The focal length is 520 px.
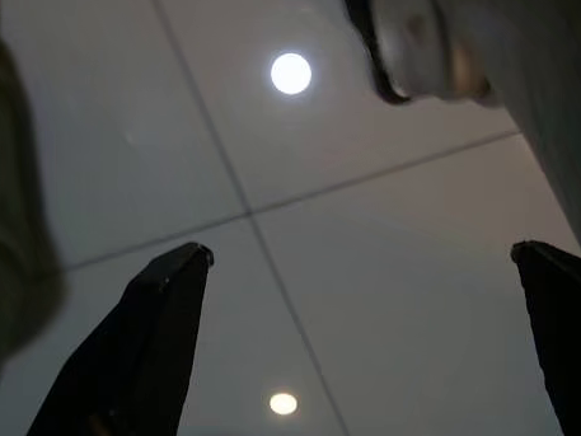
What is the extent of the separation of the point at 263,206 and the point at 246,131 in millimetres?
105

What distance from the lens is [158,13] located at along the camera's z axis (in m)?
0.57

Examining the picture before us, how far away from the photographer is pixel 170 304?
0.09 meters

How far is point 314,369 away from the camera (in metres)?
0.81

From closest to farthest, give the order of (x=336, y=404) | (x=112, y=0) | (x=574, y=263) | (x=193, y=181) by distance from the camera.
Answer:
1. (x=574, y=263)
2. (x=112, y=0)
3. (x=193, y=181)
4. (x=336, y=404)

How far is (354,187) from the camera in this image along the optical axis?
2.168 ft

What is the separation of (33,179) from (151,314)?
0.66 meters

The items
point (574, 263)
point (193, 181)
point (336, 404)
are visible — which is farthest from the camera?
point (336, 404)

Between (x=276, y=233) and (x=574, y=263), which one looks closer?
(x=574, y=263)

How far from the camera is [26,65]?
59.9 cm

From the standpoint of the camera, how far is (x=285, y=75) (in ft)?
1.96

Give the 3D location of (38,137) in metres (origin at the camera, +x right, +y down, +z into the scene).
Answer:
(-0.307, -0.099, 0.640)

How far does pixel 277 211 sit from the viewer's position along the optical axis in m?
0.68

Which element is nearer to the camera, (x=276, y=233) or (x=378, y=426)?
(x=276, y=233)

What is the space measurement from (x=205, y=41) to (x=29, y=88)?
21.7 cm

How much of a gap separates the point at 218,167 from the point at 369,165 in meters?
0.19

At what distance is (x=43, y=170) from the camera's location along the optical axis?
66.2 centimetres

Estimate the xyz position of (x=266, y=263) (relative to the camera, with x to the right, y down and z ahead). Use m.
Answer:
(-0.032, 0.063, 0.720)

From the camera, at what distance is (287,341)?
31.03 inches

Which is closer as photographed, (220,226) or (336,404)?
(220,226)

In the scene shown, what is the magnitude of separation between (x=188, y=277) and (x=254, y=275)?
2.088 feet

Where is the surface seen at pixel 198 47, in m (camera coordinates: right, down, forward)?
(-0.104, -0.197, 0.585)

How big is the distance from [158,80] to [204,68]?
5.7 cm
